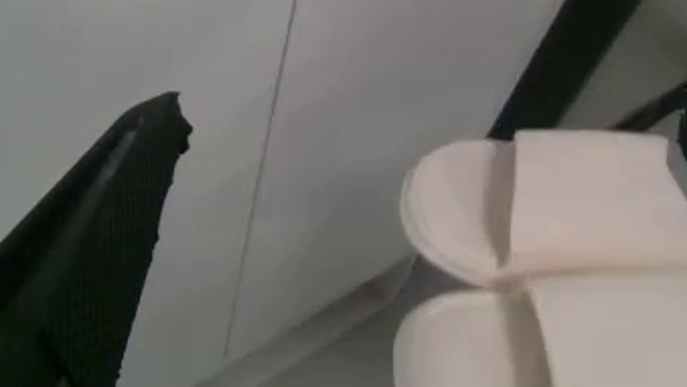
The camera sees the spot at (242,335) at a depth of 62 cm.
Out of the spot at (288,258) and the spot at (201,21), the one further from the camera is the spot at (288,258).
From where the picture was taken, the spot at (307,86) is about 44 cm away.
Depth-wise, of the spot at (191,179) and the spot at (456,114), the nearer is the spot at (191,179).
